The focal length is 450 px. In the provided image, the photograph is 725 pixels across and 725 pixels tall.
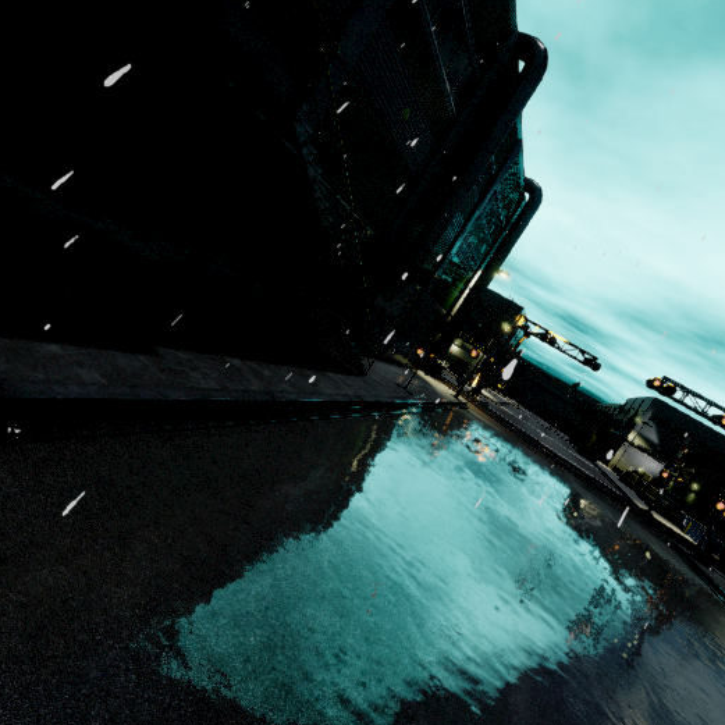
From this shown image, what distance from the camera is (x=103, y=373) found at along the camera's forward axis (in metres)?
6.02

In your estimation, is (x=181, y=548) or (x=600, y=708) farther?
(x=600, y=708)

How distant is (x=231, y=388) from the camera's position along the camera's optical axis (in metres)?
8.26

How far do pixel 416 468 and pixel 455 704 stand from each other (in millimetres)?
6883

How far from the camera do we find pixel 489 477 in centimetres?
1564

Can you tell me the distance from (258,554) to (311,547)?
2.91ft

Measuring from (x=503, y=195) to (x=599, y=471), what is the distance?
44835mm

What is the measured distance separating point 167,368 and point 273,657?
16.0ft

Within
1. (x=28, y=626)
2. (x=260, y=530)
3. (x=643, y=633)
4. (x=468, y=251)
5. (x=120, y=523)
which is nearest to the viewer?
(x=28, y=626)

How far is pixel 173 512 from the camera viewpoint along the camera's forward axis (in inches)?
191

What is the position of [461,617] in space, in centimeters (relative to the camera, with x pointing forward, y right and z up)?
(638, 136, -347)

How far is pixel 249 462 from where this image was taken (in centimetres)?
678

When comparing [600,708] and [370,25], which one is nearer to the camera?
[600,708]

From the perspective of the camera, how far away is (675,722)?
7.30 m

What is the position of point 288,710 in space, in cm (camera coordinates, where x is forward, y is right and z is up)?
(365, -57, -267)

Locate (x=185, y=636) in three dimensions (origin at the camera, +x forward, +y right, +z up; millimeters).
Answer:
(3679, -1391, -2144)

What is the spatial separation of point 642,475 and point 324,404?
198ft

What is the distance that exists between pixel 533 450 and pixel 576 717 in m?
28.5

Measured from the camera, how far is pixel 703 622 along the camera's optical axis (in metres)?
14.6

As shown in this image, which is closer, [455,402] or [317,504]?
[317,504]

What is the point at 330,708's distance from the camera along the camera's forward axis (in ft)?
12.7

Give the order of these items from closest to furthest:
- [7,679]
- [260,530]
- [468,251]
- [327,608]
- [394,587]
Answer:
[7,679]
[327,608]
[260,530]
[394,587]
[468,251]

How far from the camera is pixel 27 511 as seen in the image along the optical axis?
3.82 metres
